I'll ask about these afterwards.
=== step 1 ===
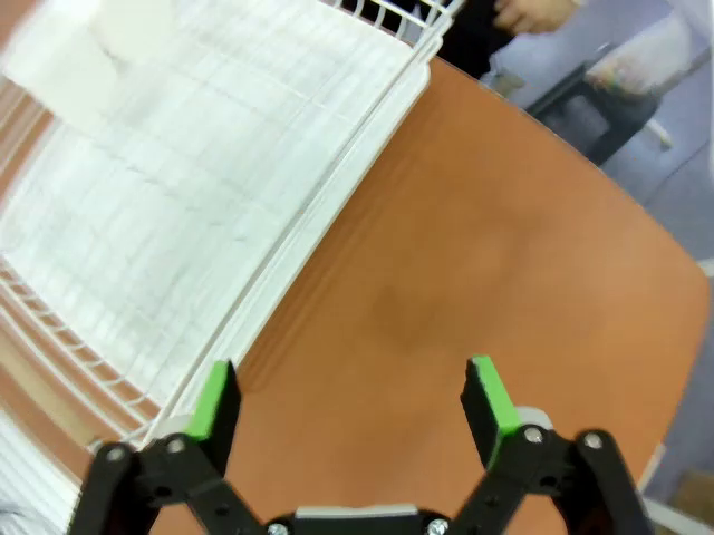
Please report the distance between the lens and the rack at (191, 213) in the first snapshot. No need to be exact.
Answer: 36 cm
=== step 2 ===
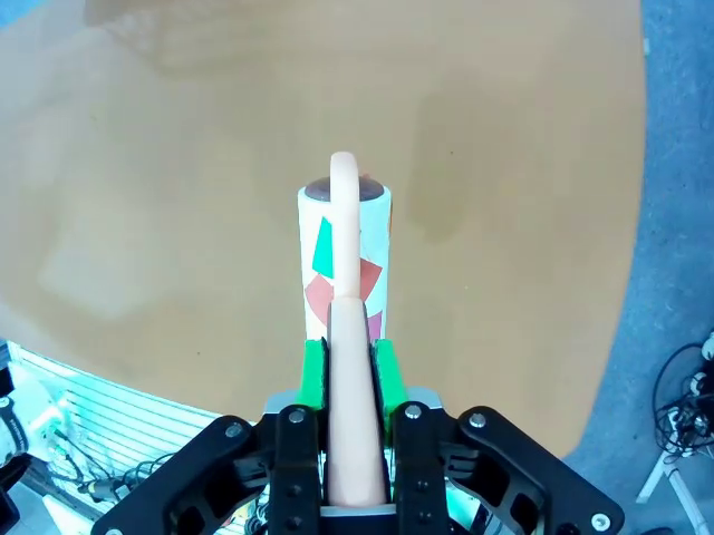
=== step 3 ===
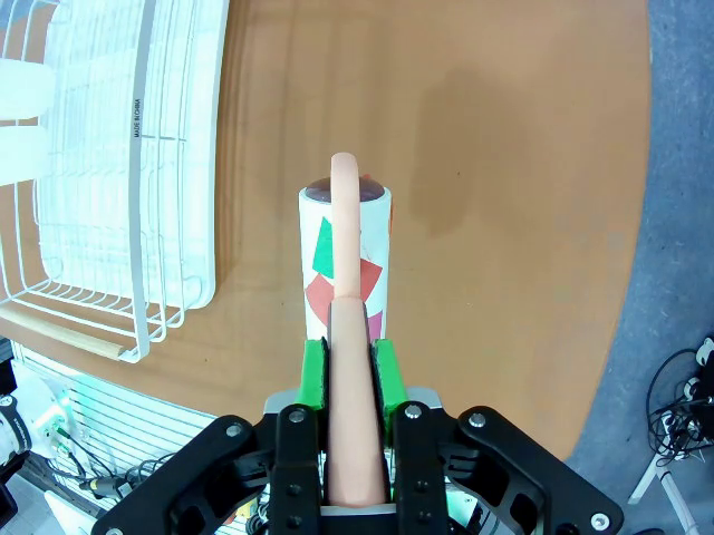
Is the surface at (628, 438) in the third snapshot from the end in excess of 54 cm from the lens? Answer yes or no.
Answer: No
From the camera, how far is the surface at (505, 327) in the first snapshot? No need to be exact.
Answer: 36 cm
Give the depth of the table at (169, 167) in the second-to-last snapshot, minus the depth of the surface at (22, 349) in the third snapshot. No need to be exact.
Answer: -26 cm
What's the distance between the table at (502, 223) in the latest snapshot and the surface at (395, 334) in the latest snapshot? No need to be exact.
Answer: 16 cm
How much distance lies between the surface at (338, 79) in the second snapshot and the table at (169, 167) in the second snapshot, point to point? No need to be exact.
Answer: 22 cm
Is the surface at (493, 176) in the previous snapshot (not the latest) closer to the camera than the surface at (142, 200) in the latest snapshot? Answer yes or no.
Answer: Yes
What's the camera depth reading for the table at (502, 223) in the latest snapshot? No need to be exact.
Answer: 37 cm
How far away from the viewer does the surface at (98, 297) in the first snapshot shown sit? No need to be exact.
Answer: 34 cm
